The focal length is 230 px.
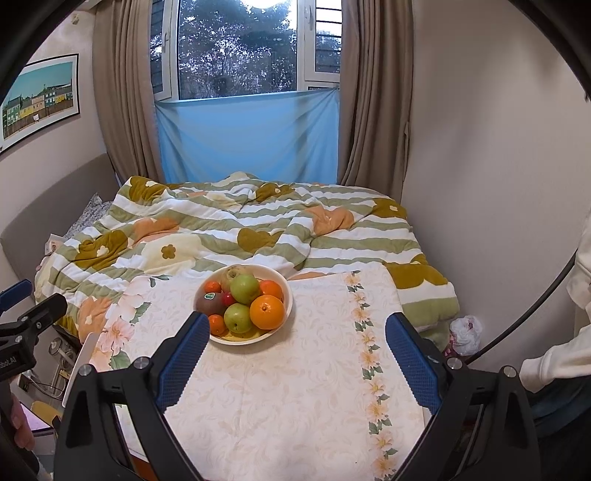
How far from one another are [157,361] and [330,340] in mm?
361

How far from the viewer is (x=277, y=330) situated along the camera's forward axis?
374mm

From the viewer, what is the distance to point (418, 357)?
74 mm

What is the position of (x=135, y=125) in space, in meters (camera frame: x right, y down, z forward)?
(-1.101, -0.866, 1.067)

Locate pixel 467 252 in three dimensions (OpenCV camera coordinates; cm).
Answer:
(69.9, -0.2, 72.9)

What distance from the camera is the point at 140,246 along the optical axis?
844 mm

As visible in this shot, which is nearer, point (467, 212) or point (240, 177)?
point (467, 212)

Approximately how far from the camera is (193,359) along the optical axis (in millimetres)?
86

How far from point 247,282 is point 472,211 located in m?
0.868

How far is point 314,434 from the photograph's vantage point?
0.254 m

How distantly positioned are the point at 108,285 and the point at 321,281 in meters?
0.867

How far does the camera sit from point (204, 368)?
0.335 metres

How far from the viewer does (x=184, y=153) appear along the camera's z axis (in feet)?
4.713

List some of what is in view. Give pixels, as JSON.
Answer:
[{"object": "greenish-brown fruit", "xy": [233, 276]}]

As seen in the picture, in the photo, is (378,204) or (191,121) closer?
(378,204)

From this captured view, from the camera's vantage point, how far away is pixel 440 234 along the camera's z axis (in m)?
0.945

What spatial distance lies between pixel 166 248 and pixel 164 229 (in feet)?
0.564

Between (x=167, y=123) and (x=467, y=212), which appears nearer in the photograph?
(x=467, y=212)
